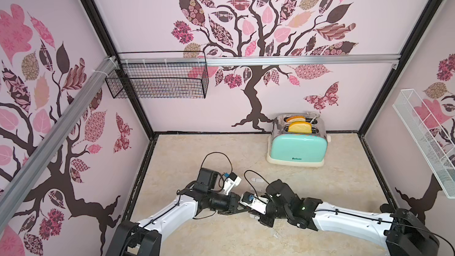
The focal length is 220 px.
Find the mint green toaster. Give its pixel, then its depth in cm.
(295, 141), 97.1 cm
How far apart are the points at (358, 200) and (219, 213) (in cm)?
60.9
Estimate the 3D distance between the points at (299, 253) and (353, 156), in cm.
58.7
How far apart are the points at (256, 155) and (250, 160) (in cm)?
4.9
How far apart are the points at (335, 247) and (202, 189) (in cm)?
55.8
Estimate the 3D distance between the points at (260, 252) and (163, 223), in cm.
46.7
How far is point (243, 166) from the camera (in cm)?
109.4
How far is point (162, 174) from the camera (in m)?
1.069
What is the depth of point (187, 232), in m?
0.886
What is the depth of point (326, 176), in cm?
105.1
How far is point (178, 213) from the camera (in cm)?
55.4
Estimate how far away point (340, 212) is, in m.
0.549
